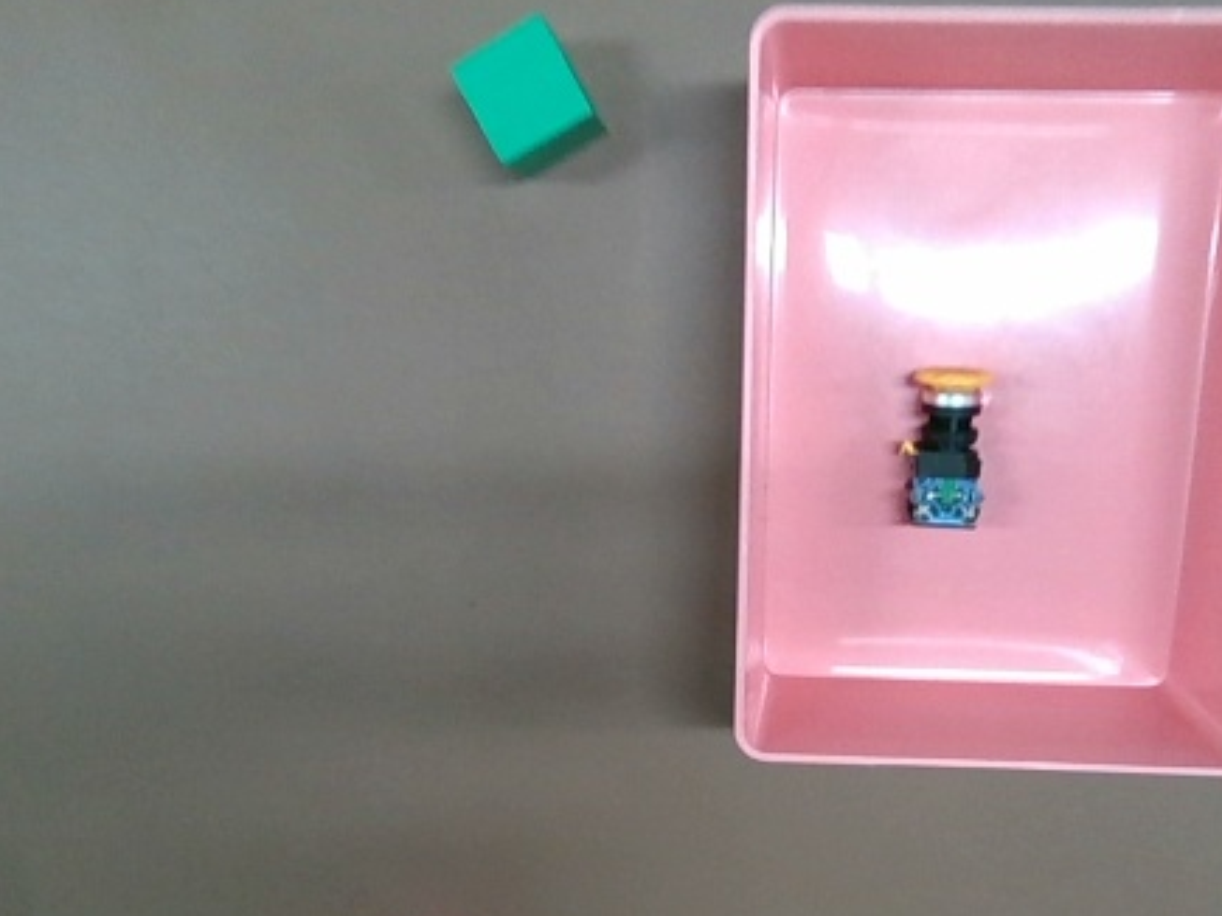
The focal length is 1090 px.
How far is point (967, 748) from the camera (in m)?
0.515
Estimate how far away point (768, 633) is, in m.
0.590
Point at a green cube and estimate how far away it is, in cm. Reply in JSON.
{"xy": [523, 91], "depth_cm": 48.8}
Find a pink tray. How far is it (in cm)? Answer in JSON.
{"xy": [1080, 203], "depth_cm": 52.6}
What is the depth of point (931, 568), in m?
0.576
